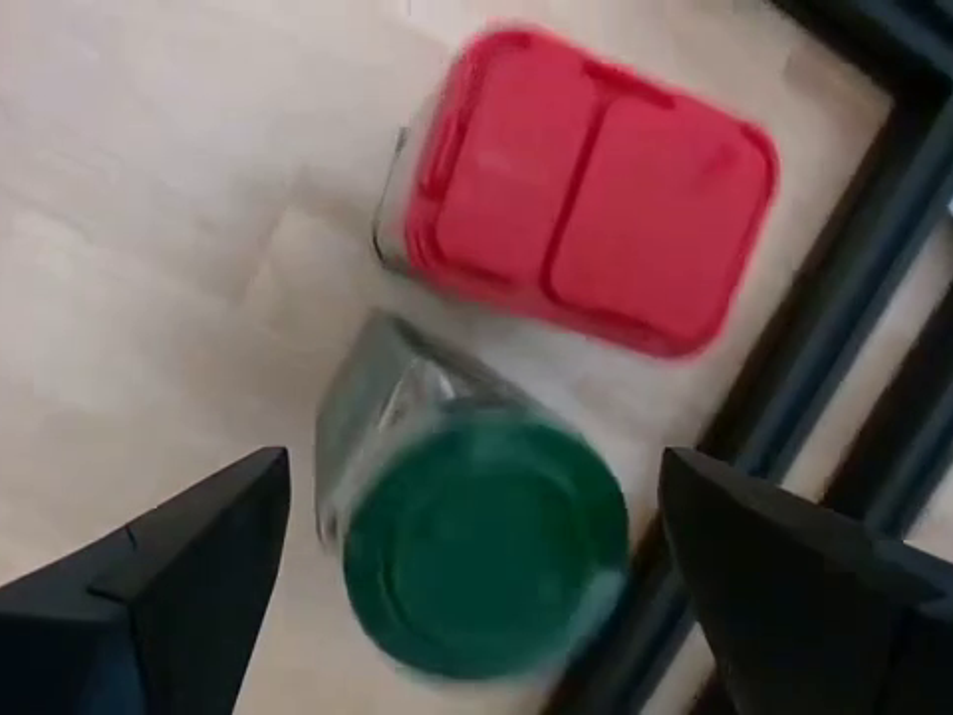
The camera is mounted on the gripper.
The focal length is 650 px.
**Question:** Left or right of the gripper: the black frame rail?
**Answer:** right

**Question:** Camera distance of the red box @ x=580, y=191 (cm)? Digits only.
**Answer:** 11.3

**Question:** tcp to the black frame rail along the approach axis, how far
Report lengths in cm. Digits only.
**Answer:** 10.7

